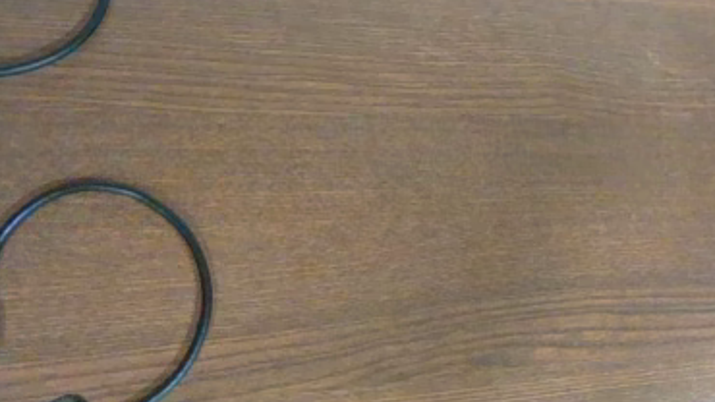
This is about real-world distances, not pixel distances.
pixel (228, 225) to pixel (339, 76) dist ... 125 millimeters
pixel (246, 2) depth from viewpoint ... 424 millimeters
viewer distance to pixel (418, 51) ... 441 millimeters
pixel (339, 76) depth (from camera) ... 421 millimeters
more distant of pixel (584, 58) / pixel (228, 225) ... pixel (584, 58)
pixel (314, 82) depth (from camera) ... 415 millimeters
